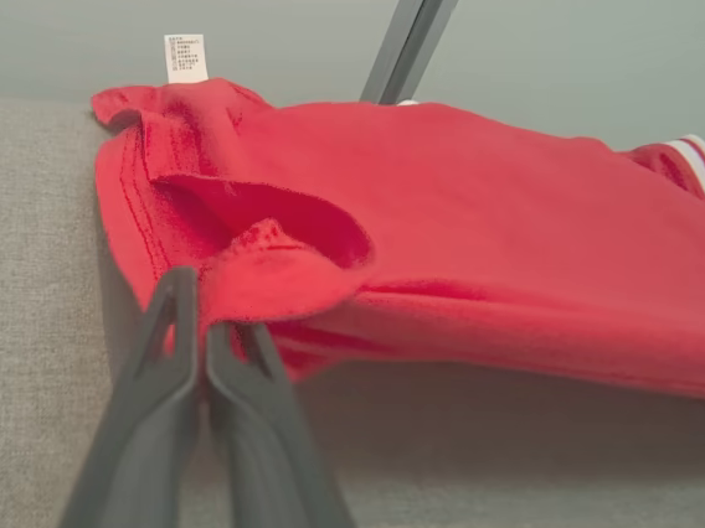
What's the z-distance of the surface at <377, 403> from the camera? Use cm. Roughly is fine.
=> 21 cm.
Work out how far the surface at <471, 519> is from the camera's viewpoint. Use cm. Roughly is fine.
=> 19 cm.
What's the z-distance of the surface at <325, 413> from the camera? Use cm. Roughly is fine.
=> 20 cm.
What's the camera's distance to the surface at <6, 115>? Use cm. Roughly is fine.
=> 29 cm.
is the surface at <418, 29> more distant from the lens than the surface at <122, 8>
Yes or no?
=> Yes.
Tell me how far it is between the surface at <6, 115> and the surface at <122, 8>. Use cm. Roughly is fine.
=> 30 cm.
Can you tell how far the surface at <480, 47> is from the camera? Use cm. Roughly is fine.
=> 74 cm.
